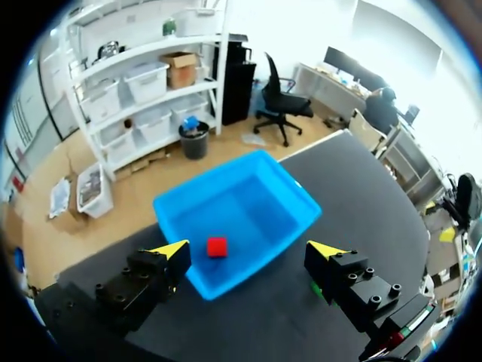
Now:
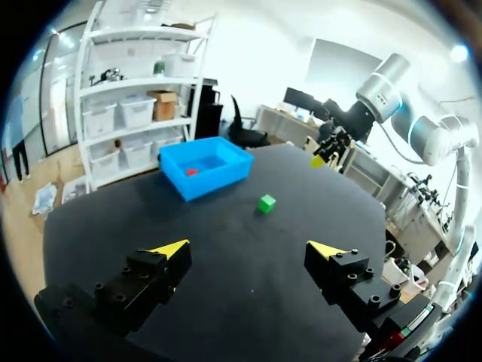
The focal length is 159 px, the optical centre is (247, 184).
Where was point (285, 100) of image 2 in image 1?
[325, 60]
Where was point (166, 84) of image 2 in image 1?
[182, 45]
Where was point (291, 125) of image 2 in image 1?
[332, 88]
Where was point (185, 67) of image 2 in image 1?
[204, 23]
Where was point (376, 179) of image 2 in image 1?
[416, 167]
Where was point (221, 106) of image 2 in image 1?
[253, 65]
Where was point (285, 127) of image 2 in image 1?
[324, 88]
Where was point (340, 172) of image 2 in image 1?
[382, 153]
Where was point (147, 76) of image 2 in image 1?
[156, 40]
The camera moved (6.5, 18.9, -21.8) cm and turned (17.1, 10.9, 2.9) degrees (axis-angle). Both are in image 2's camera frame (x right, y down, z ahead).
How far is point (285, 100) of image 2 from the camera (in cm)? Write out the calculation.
Same point in image 1: (325, 60)
Lens distortion: too large to triangulate
Estimated depth: about 292.3 cm
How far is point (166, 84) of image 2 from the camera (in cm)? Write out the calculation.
Same point in image 1: (182, 45)
Lens distortion: too large to triangulate
Estimated depth: about 136.4 cm
